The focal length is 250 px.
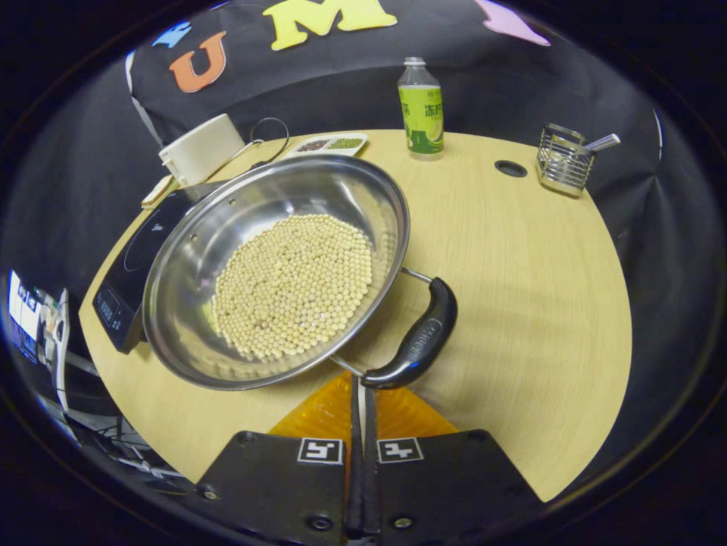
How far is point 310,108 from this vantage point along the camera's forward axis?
1.775 feet

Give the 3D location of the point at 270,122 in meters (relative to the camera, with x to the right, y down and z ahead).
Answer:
(-0.276, -0.519, 0.565)

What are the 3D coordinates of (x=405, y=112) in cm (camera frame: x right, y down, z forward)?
(6.5, -27.7, 29.2)

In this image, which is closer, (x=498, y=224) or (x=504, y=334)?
(x=504, y=334)

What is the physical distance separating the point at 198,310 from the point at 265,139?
678 mm

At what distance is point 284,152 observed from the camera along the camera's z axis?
496 millimetres

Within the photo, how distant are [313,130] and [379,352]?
71.8cm

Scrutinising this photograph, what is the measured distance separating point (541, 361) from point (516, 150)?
439 millimetres

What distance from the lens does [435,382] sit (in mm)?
167

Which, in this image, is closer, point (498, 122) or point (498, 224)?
point (498, 224)

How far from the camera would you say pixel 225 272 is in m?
0.252

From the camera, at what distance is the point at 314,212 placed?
10.83 inches

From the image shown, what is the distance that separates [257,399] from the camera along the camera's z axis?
0.184 meters

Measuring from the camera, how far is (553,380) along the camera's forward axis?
5.41 inches

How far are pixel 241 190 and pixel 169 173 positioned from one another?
0.707m

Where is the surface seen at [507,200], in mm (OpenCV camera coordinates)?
(191, -110, 271)

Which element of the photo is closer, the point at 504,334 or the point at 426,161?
the point at 504,334

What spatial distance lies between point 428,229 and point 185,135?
25.82 inches

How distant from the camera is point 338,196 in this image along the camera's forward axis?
25.3 cm

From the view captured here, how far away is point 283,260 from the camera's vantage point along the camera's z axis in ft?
0.812

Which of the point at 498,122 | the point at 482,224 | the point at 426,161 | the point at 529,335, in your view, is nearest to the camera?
the point at 529,335

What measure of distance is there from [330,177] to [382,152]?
8.73 inches

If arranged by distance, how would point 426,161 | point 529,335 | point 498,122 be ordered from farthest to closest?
point 498,122, point 426,161, point 529,335
